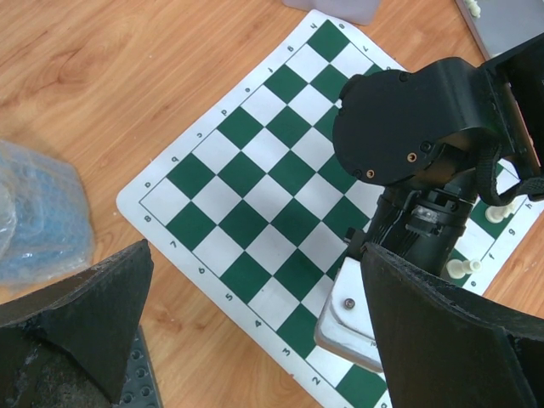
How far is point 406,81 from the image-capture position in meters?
0.172

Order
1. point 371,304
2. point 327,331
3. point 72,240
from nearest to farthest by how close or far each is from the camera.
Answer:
point 371,304, point 327,331, point 72,240

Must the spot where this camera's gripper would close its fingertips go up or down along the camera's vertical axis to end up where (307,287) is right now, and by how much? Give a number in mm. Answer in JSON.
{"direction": "down", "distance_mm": 62}

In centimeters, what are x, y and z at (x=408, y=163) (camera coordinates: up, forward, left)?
(1.9, 17.1, -6.3)

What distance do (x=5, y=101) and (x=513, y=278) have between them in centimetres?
56.3

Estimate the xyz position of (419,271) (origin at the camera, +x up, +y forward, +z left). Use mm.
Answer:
(-21, 114, -45)

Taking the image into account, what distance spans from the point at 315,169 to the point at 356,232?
0.114 m

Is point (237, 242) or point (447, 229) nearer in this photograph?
point (447, 229)

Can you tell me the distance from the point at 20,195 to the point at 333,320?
241 mm

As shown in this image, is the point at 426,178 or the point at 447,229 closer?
the point at 426,178

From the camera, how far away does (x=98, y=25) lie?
0.413 metres

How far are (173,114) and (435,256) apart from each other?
0.292 m

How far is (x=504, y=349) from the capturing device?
0.065m

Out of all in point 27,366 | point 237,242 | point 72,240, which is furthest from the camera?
point 237,242

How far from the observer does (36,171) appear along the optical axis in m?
0.292

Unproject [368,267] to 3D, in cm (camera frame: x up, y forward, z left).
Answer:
(-2.4, 14.2, -3.7)

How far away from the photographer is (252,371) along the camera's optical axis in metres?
0.336

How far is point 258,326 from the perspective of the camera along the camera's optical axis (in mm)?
344

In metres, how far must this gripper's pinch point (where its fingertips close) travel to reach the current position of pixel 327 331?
0.064

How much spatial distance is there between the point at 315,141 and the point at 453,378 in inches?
13.11

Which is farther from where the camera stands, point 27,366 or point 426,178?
point 426,178

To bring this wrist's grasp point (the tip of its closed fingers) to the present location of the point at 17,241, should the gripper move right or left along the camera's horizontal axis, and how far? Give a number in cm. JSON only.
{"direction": "left", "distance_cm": 18.7}

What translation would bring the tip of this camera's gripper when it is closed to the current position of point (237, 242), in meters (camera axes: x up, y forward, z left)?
(-0.019, 0.214, 0.028)

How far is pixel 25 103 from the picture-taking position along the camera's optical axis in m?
0.382

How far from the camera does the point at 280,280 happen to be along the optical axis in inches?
14.05

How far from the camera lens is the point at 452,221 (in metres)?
0.233

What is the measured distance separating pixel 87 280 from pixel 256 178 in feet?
0.949
